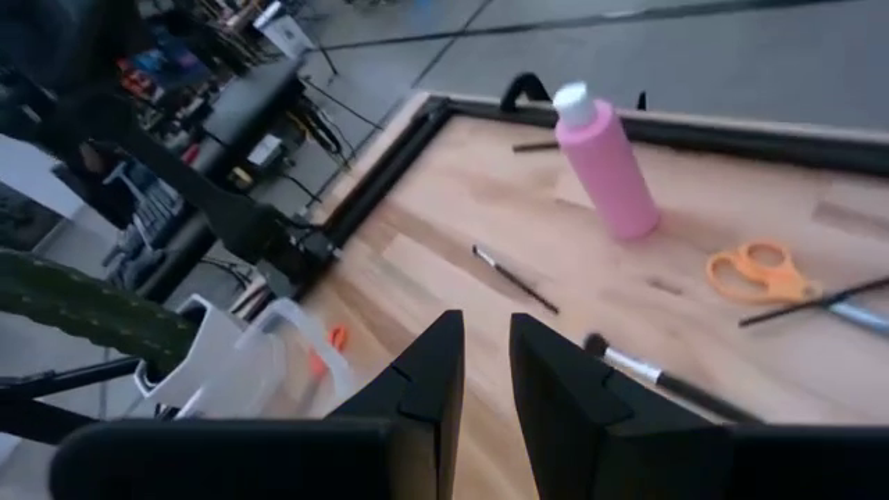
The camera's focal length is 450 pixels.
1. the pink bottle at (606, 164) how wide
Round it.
5 centimetres
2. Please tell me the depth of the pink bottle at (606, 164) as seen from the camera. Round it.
37 centimetres
